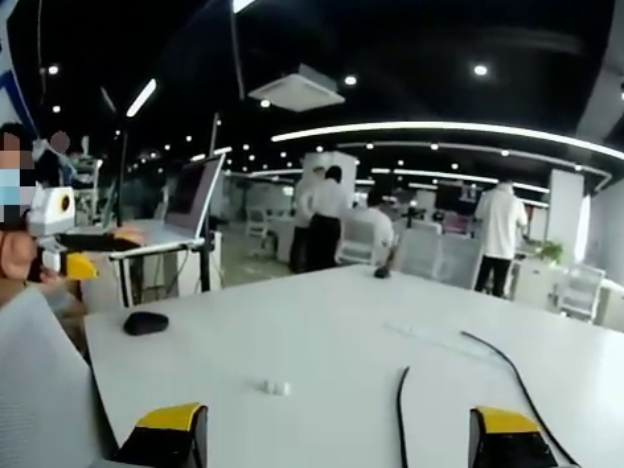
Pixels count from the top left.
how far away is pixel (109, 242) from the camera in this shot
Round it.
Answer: 13 in
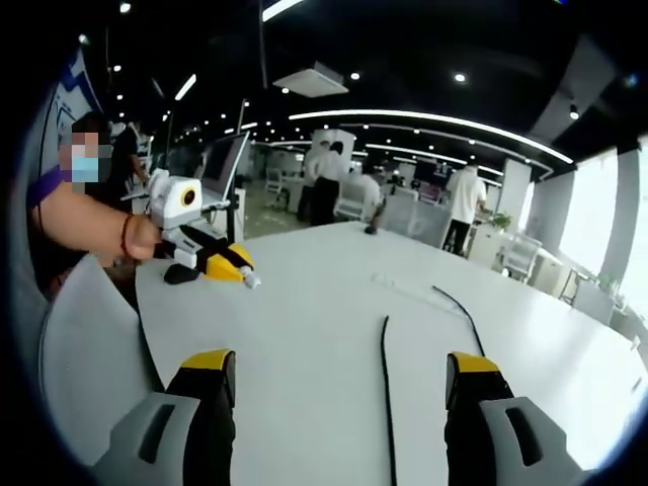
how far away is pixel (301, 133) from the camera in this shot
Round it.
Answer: 191 in
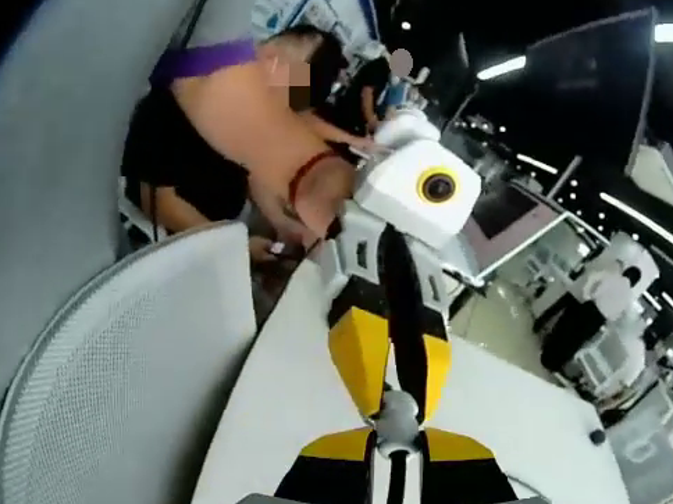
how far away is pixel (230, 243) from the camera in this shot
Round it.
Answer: 12 in
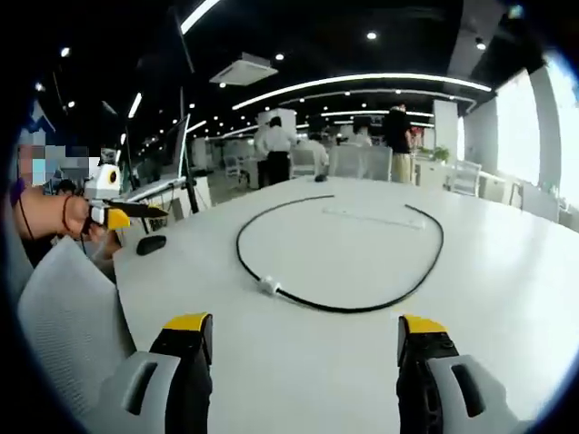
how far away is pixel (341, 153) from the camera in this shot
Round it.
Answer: 48 in
